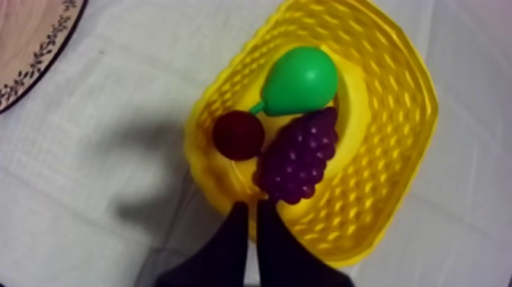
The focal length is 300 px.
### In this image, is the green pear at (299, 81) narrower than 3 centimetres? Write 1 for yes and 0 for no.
0

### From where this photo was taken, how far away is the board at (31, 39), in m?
about 0.230 metres

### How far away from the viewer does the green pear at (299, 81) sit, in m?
about 0.256 metres

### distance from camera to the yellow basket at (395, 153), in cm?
about 27.0 centimetres

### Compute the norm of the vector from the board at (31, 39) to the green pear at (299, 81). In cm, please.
about 28.8 centimetres

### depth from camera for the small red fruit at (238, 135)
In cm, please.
about 25.5 centimetres

